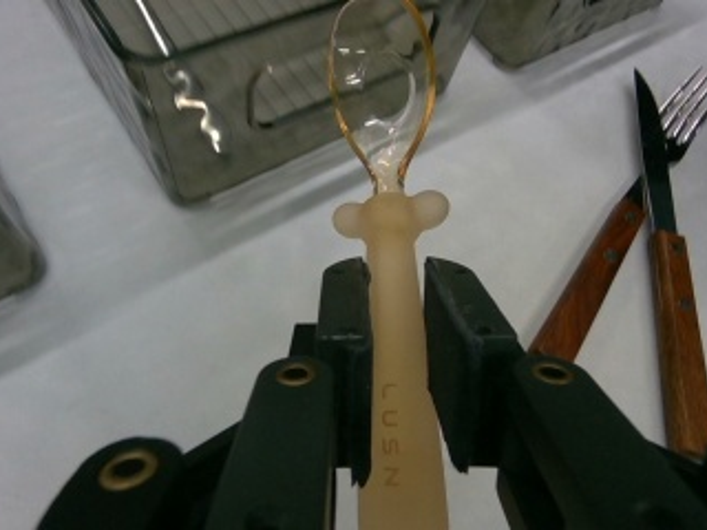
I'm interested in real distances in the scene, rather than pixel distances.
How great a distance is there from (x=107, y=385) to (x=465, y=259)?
146 millimetres

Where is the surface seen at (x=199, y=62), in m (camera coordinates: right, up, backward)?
(-0.044, 0.058, -0.136)

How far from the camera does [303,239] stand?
199 millimetres

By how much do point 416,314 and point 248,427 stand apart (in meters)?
0.042

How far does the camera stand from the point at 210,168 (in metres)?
0.183

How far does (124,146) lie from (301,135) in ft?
0.252

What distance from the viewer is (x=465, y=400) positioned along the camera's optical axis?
75 mm

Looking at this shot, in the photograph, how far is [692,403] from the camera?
182mm

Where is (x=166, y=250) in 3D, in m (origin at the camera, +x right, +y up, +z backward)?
(-0.073, 0.006, -0.188)

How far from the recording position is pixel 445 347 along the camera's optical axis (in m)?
0.082

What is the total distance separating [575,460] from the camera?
53mm

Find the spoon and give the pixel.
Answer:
(387, 166)

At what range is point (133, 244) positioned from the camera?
186 mm

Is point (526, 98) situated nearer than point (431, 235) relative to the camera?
No

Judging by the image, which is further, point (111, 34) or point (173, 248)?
point (173, 248)

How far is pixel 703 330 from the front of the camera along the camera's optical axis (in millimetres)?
210

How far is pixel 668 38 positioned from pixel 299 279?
286mm
